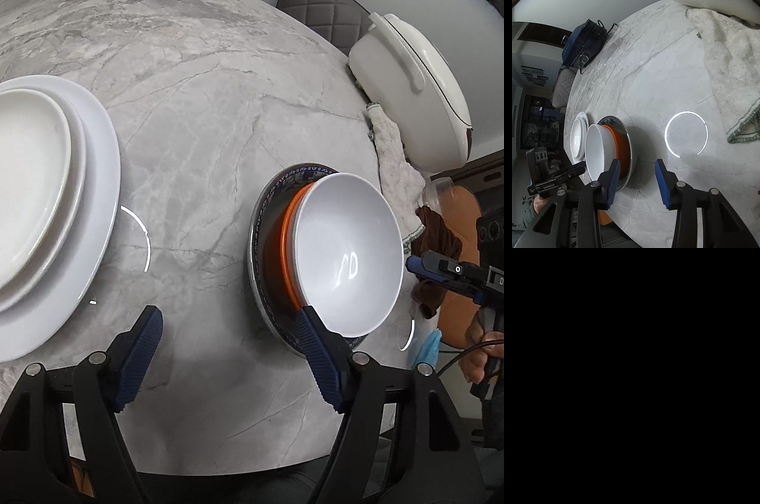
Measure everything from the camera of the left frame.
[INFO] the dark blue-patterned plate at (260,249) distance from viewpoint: 0.140 meters
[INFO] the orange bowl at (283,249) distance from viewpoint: 0.130 meters
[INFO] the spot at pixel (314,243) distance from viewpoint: 0.172 meters
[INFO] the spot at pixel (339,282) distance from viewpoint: 0.179 meters
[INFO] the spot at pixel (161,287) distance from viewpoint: 0.157 meters
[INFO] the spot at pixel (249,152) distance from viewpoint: 0.210 meters
